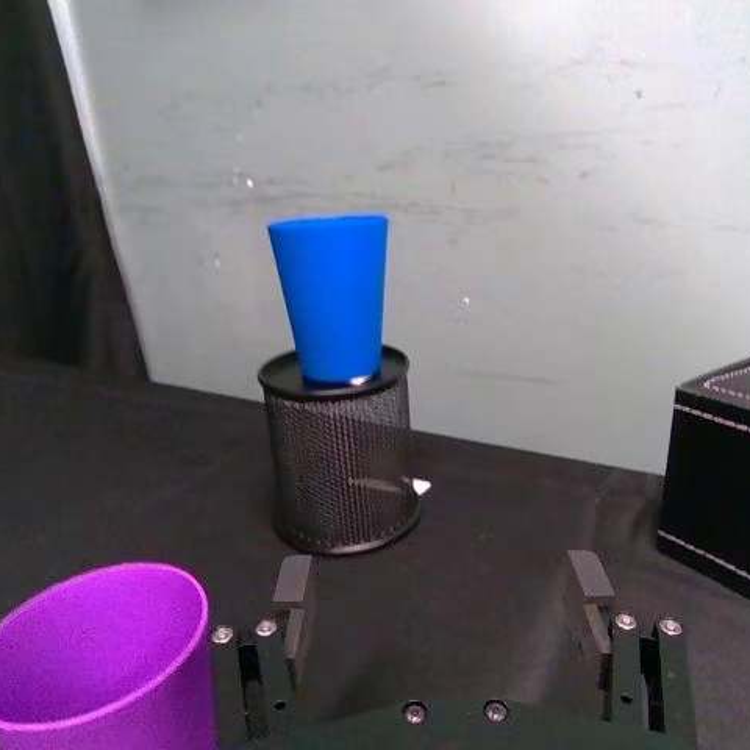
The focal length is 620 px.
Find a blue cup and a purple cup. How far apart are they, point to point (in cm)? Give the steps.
Blue cup: at (335, 299), depth ≈ 30.4 cm
Purple cup: at (91, 658), depth ≈ 20.0 cm
Difference across the image ≈ 14.8 cm
Depth difference = 30.4 - 20.0 = 10.4 cm
Distance = √(difference across the image² + depth difference²) = √(14.8² + 10.4²) = 18.1 cm
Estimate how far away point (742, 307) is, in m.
0.58
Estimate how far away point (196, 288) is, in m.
0.97
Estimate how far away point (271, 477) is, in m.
0.43
